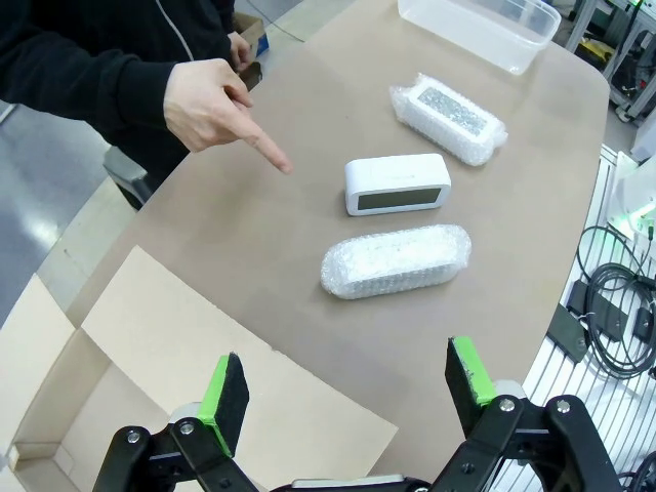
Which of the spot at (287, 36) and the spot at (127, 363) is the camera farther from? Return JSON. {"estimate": "spot at (287, 36)"}
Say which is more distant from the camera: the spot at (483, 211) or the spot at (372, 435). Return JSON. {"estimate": "spot at (483, 211)"}
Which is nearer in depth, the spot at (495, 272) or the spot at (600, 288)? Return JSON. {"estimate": "spot at (495, 272)"}
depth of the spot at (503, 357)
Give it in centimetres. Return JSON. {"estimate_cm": 43.1}
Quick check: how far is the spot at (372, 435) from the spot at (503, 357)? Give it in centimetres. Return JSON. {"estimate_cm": 22.6}
